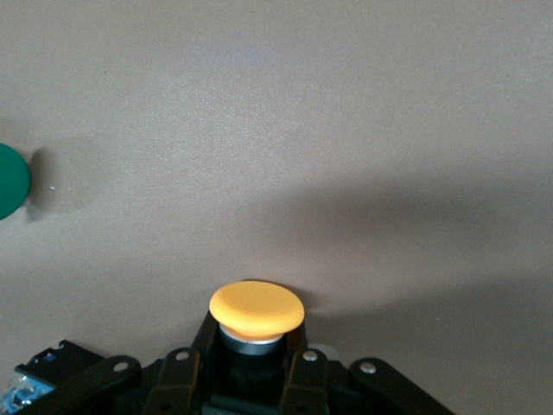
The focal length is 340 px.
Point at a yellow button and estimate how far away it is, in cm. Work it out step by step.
Location: (260, 310)
Edge pixels: (210, 310), (303, 310)
Apparent size = 303 - 210 = 93 px
Physical size ≈ 3.8 cm
Depth = focal length · physical size / apparent size = 340 · 3.8 / 93 = 13.9 cm
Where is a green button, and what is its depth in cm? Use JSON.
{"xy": [14, 169], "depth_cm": 15.6}
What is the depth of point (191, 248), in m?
0.16
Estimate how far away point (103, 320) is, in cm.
17.0
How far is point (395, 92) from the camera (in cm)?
14.0
